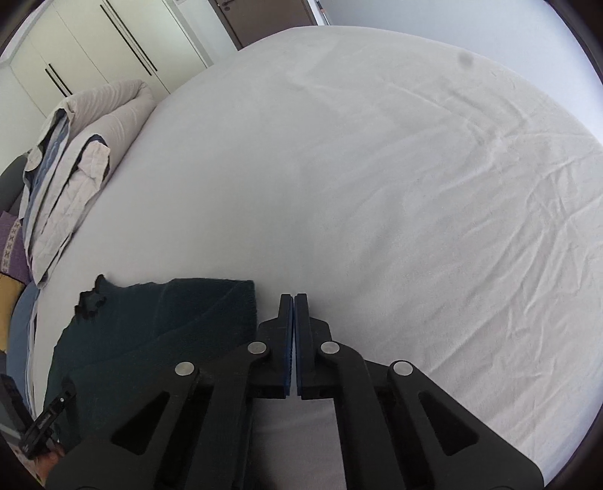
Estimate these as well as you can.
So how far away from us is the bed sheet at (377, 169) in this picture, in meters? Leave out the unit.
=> 0.177
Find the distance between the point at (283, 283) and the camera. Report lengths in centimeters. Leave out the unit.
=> 15.9
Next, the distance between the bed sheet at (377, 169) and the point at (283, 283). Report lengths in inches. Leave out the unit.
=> 4.5
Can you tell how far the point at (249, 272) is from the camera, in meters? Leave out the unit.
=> 0.174
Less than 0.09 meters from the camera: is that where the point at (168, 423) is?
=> Yes
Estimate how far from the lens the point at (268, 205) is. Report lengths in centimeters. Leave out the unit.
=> 20.1
